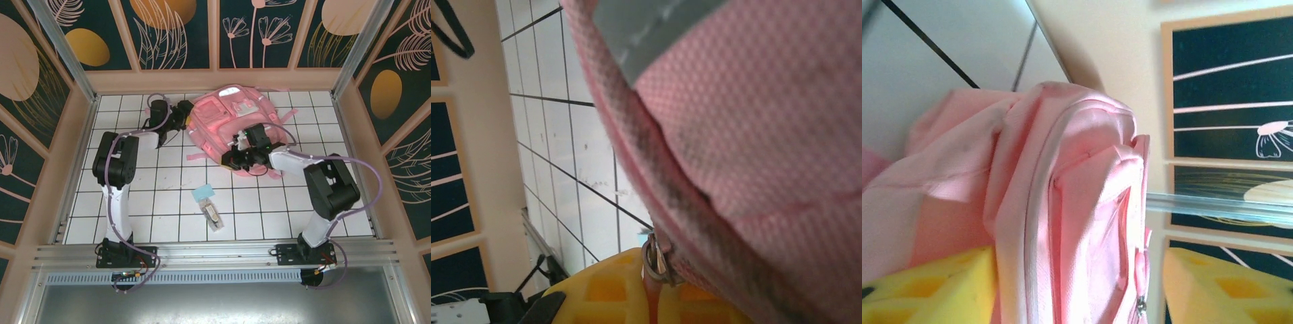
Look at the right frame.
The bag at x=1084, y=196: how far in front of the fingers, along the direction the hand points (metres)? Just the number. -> 0.007
